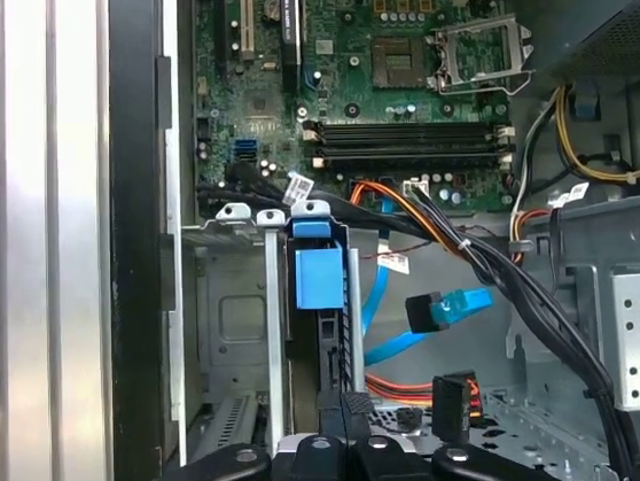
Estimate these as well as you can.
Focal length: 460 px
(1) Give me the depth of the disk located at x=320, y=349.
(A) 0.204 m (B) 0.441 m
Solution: (A) 0.204 m
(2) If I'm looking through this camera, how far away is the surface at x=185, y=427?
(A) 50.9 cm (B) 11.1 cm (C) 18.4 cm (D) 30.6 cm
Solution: (C) 18.4 cm
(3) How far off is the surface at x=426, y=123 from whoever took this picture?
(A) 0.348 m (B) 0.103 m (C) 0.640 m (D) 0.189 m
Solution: (A) 0.348 m
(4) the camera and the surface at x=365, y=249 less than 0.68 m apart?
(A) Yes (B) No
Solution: (A) Yes
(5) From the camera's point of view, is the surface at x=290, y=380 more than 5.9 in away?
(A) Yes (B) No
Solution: (A) Yes
